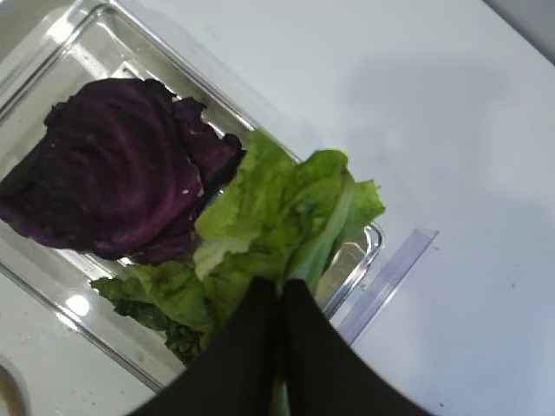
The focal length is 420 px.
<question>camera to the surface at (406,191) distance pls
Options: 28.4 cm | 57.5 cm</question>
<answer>28.4 cm</answer>
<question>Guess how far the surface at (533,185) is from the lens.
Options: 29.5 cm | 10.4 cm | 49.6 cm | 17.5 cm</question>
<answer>29.5 cm</answer>
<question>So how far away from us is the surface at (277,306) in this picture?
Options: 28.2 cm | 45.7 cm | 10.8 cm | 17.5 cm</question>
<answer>10.8 cm</answer>
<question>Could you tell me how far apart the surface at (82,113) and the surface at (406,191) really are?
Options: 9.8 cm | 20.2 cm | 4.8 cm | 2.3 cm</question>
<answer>20.2 cm</answer>
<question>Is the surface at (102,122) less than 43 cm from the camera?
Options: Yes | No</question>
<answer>Yes</answer>
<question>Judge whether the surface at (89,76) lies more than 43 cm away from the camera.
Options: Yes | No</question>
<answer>No</answer>
